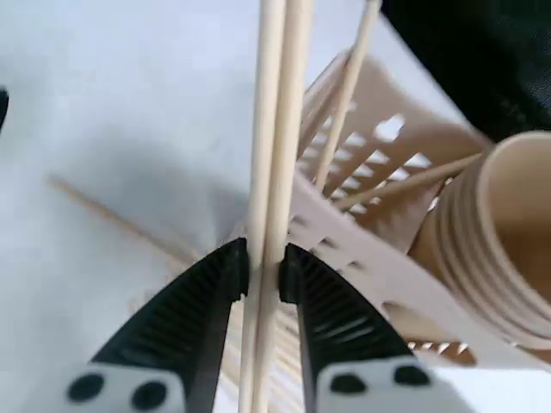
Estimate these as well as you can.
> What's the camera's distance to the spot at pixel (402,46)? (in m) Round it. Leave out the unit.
0.43
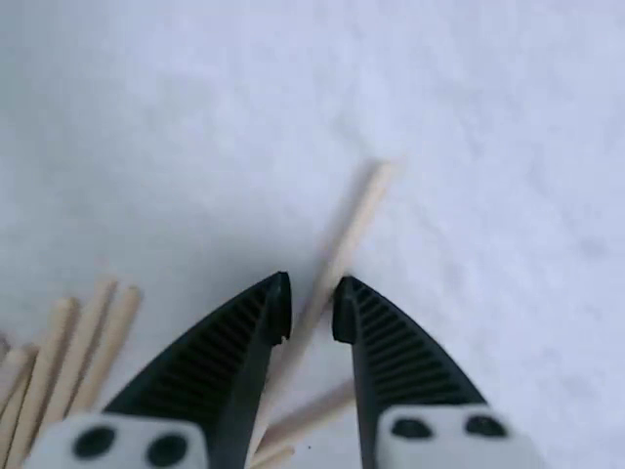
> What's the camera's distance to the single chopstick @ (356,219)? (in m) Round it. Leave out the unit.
0.11
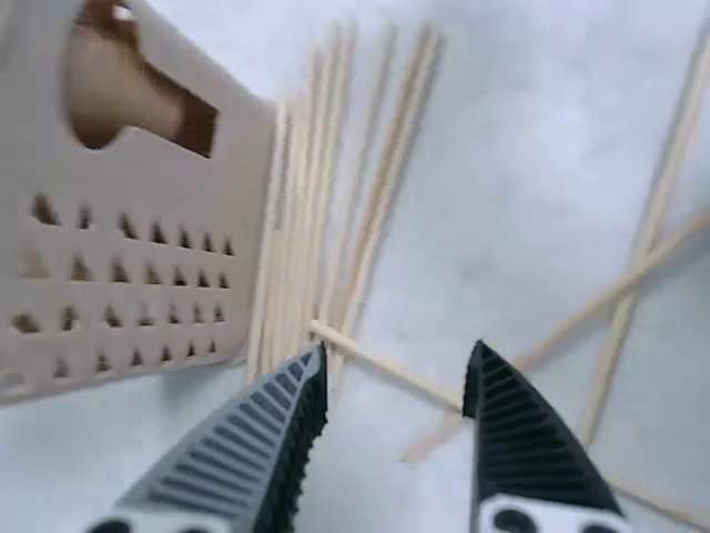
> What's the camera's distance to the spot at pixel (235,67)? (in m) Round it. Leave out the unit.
0.29
